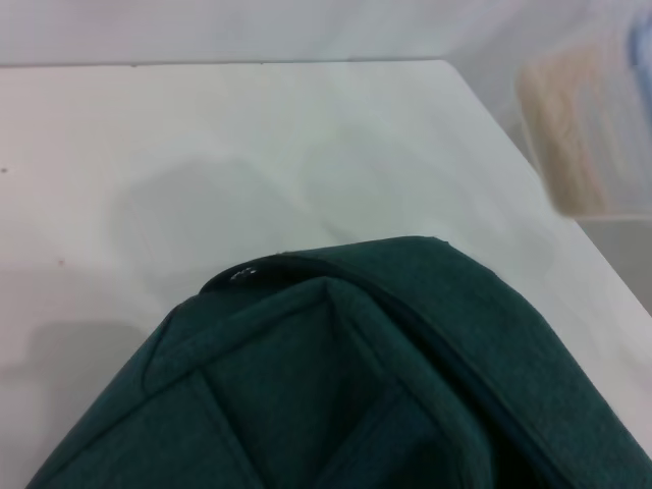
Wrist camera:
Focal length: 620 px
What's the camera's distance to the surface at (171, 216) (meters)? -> approx. 0.378 meters
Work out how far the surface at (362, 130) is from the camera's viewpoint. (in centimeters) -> approx. 57.3 centimeters
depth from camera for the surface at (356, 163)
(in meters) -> approx. 0.537 meters
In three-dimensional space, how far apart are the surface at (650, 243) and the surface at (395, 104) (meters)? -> approx. 1.101 meters
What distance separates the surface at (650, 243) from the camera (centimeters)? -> approx. 148.0 centimeters
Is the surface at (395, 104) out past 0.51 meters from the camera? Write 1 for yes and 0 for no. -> 1
